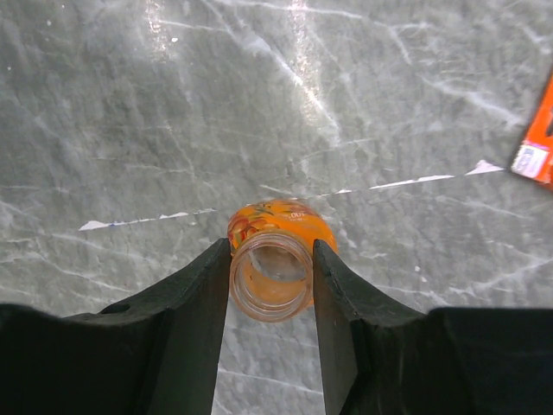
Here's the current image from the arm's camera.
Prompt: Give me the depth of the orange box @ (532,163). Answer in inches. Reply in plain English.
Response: From the viewpoint of this photo, the orange box @ (532,163) is 9.5 inches away.

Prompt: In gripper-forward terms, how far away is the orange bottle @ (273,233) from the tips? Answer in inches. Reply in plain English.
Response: Along the gripper's pointing direction, the orange bottle @ (273,233) lies ahead of the fingertips by 0.5 inches.

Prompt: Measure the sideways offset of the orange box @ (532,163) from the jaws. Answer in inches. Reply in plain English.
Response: To be in line with the orange box @ (532,163), the fingertips should slide 7.2 inches right.

